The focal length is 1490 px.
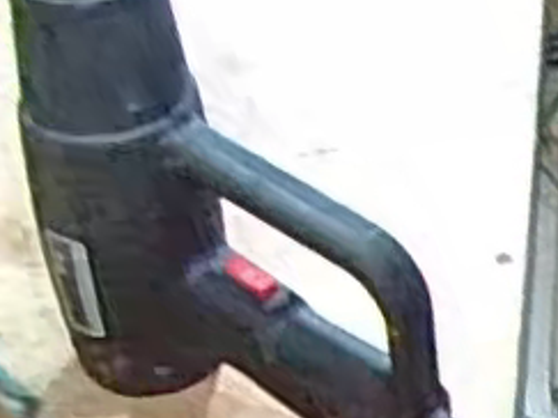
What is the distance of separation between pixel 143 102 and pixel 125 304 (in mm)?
97

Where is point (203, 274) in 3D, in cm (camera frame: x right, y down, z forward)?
(-2.9, 2.6, 60.2)

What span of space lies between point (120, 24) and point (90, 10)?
0.01 metres

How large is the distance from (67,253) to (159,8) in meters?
0.11

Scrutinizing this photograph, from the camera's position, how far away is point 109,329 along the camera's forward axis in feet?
2.04

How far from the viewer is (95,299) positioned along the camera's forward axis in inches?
24.20

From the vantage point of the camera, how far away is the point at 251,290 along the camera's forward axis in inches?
23.53

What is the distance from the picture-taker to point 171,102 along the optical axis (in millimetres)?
563

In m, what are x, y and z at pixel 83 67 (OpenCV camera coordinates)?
(-0.069, -0.051, 0.550)

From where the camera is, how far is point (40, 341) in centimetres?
67.1

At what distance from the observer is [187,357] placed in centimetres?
63.2

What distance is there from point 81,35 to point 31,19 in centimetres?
1.8

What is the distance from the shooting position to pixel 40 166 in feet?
1.89

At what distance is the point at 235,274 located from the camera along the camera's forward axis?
598mm

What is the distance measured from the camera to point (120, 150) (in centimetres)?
56.6

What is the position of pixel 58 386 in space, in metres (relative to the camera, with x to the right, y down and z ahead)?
(-0.091, 0.074, 0.648)
